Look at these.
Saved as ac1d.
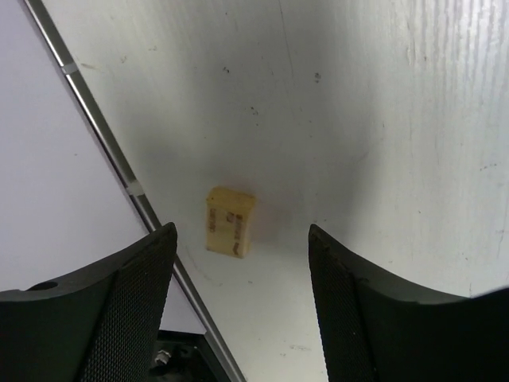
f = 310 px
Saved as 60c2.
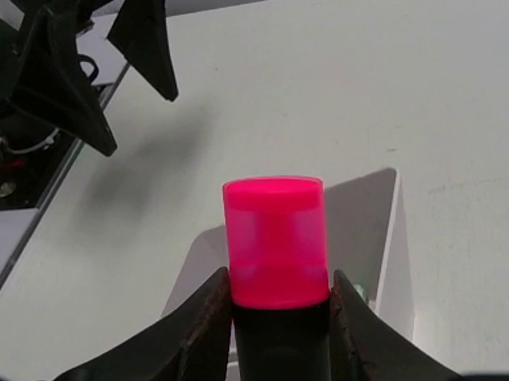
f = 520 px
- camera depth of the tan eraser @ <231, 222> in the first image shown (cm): 14.7
